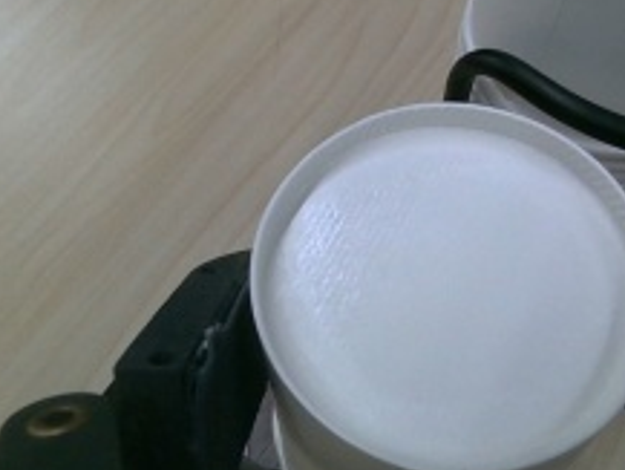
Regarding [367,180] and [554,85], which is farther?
[554,85]

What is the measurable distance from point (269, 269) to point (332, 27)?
0.25 meters

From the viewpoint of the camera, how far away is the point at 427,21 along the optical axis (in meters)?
0.31

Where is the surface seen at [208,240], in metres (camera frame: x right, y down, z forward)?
(-0.042, 0.003, 0.265)

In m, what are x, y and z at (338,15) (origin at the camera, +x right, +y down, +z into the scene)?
(0.014, -0.110, 0.318)

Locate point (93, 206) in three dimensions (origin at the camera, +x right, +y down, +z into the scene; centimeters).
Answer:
(-9.2, -1.2, 27.8)

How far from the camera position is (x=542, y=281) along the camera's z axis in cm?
8.1

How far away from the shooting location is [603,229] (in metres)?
0.08

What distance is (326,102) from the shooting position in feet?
0.96

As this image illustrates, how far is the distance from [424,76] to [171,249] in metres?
0.14

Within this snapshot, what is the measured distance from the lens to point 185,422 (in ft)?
0.23

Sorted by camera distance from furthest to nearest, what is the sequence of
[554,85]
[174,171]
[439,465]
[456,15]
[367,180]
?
[456,15], [174,171], [554,85], [367,180], [439,465]

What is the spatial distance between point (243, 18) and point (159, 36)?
1.64 inches

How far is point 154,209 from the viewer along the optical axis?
0.900 ft

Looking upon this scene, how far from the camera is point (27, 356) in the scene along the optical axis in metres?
0.25

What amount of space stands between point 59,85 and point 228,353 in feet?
0.88

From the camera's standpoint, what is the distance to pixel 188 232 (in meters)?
0.27

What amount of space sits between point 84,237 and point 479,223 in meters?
0.22

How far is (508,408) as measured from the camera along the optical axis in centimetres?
7.3

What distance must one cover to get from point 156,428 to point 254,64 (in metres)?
0.26

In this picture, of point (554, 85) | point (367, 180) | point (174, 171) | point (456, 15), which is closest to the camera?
point (367, 180)

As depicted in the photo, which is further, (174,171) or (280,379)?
(174,171)

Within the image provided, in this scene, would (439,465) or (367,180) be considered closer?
(439,465)
